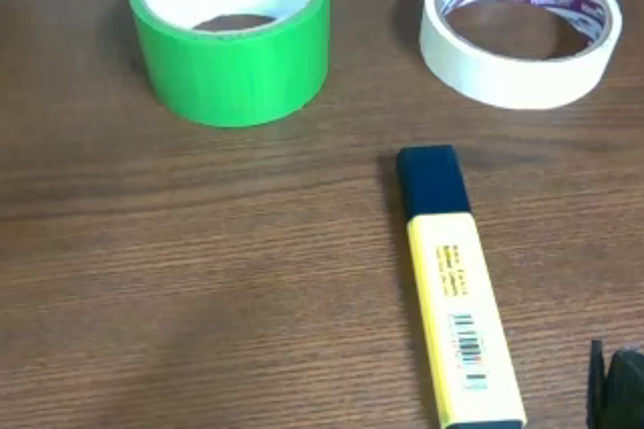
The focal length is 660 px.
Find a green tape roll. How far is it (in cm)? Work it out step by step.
Position in the image: (234, 77)
Endpoints: (137, 26), (329, 26)
Apparent size = 329 - 137 = 192 px
Actual size ≈ 8.2 cm
Depth = focal length · actual size / apparent size = 660 · 8.2 / 192 = 28.2 cm
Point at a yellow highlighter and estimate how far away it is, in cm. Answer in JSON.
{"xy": [475, 385], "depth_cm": 20.2}
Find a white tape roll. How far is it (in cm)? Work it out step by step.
Position in the image: (512, 83)
Endpoints: (424, 20), (614, 42)
Apparent size = √((614 - 424)² + (42 - 20)²) = 191 px
Actual size ≈ 8.4 cm
Depth = focal length · actual size / apparent size = 660 · 8.4 / 191 = 29.0 cm
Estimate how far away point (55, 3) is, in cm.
36.8
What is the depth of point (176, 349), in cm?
22.9
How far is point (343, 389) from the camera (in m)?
0.218
